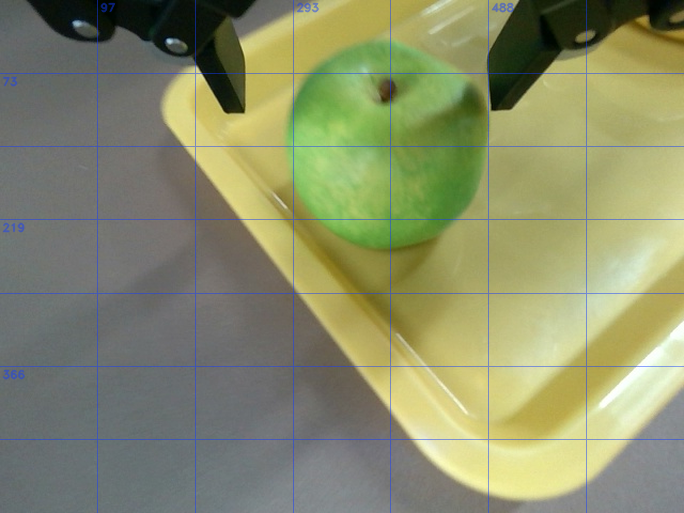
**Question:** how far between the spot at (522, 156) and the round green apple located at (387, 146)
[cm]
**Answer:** 10.8 centimetres

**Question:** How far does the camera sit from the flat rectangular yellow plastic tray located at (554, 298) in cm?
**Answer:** 17.1 centimetres

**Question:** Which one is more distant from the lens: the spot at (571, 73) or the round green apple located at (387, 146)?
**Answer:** the spot at (571, 73)

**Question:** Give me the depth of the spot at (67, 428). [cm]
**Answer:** 17.0 centimetres

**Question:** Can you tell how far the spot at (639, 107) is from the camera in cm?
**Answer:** 22.1 centimetres

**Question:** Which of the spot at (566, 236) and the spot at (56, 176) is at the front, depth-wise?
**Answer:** the spot at (566, 236)

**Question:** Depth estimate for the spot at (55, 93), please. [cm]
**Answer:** 29.4 centimetres

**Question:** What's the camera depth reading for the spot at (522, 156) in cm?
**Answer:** 21.4 centimetres

